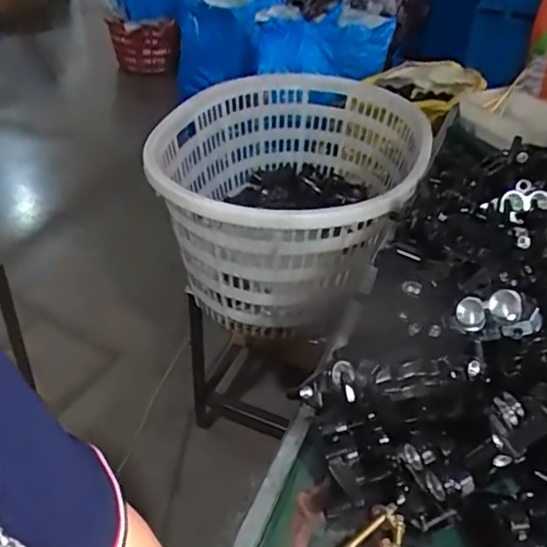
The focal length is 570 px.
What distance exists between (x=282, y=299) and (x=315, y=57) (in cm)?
107.2

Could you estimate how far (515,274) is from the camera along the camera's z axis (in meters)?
0.599

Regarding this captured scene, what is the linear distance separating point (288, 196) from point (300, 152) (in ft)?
0.474

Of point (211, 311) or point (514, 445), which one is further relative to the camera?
point (211, 311)

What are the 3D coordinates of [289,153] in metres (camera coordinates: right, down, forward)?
(0.043, -0.315, 1.482)

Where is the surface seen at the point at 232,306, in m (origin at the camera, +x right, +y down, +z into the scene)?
(-0.074, 0.060, 1.022)

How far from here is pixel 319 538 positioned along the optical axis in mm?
487

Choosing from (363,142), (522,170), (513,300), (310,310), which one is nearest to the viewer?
(513,300)

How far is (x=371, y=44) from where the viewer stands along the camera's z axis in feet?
5.612

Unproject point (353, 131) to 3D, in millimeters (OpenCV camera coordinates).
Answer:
(204, -364, 1445)

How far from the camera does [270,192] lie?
1437mm

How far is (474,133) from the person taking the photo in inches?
46.10

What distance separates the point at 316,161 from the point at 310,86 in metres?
0.195

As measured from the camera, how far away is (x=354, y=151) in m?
1.453

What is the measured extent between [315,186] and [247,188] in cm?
17.4

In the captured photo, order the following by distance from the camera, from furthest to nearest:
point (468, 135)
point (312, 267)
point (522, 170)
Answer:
point (468, 135) > point (312, 267) > point (522, 170)

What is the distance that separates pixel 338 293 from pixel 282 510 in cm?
56.6

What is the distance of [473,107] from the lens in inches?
46.56

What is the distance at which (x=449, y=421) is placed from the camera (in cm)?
54.1

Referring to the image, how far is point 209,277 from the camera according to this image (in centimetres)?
101.1

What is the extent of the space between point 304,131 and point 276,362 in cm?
67.1

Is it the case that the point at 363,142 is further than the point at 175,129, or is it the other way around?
the point at 363,142

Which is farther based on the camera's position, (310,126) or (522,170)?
(310,126)
